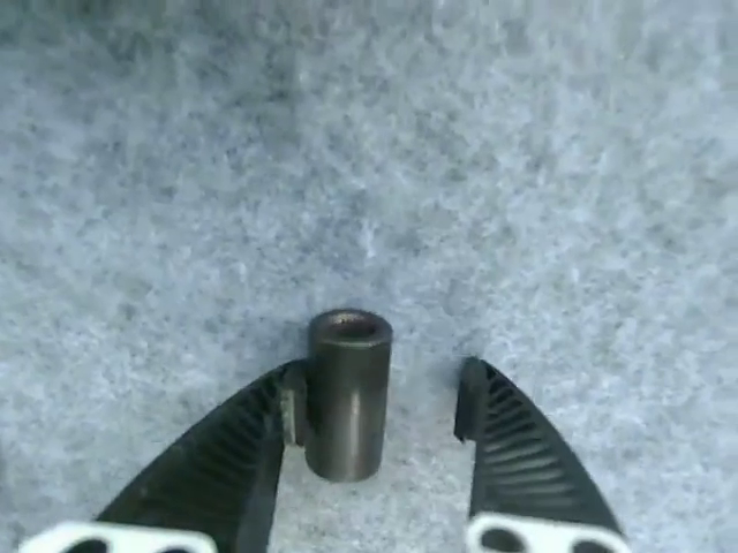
Work out whether point (81, 53) or point (300, 476) is the more distant one.
Point (300, 476).

In this image, is the sleeve at (349, 393) over 200 millimeters away from the camera? Write 1 for yes and 0 for no.
0

camera to point (630, 383) distance pls
Report lengths in mm. A rough figure will do.
126 millimeters.

